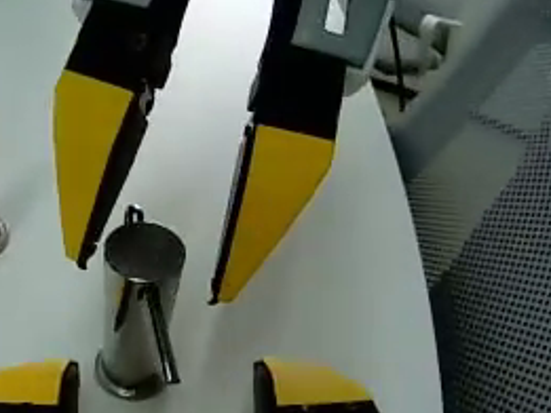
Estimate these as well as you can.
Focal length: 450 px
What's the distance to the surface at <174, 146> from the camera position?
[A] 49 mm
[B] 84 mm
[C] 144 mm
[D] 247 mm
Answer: D
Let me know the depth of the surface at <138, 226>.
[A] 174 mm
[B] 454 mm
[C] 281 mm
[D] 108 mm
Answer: D
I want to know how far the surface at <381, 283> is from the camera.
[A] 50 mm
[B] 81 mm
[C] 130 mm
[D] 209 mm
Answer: D
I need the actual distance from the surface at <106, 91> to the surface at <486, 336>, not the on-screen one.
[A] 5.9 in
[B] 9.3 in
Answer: B
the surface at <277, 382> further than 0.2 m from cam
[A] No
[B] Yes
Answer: A
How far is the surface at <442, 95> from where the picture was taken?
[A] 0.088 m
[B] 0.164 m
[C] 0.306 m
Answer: C
